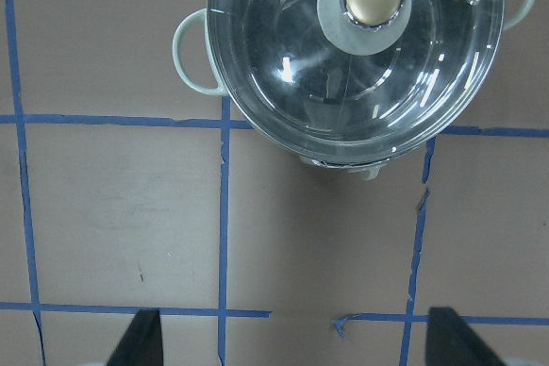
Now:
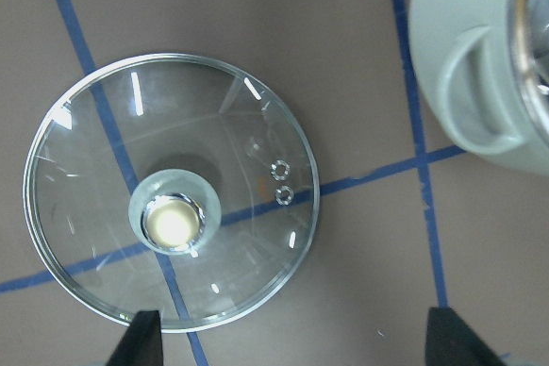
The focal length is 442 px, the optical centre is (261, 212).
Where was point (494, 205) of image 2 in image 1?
[276, 179]
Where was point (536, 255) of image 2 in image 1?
[303, 232]
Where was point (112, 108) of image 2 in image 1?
[15, 13]
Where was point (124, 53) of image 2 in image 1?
out of view
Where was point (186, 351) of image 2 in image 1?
[19, 212]
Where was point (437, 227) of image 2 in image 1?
[229, 181]
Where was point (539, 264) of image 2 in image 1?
[305, 241]
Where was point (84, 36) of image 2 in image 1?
out of view
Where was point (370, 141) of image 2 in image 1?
[190, 97]
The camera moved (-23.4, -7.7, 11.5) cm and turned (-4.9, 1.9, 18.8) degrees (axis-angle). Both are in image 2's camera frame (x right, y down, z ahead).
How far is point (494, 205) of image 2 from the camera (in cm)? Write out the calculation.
In image 1: (276, 179)
Lens distortion: small
Corrected for the turn = (276, 179) rotated by (4.9, -1.9, -18.8) degrees = (244, 141)
Disparity in x = 244 − 494 = -250 px
Pixels from centre = 244 − 261 = -17 px
Depth = (focal length × move right − pixels from centre × move ahead) ÷ disparity = (442 × (-23.4) − (-17) × 11.5) ÷ (-250) = (-10342.8 − (-195.5)) ÷ (-250) = -10147.3 ÷ (-250) = 40.6 cm
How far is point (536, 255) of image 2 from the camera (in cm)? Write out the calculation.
In image 1: (303, 232)
Lens distortion: small
Corrected for the turn = (303, 232) rotated by (4.9, -1.9, -18.8) degrees = (287, 183)
Disparity in x = 287 − 536 = -249 px
Pixels from centre = 287 − 261 = 26 px
Depth = (focal length × move right − pixels from centre × move ahead) ÷ disparity = (442 × (-23.4) − 26 × 11.5) ÷ (-249) = (-10342.8 − 299) ÷ (-249) = -10641.8 ÷ (-249) = 42.7 cm
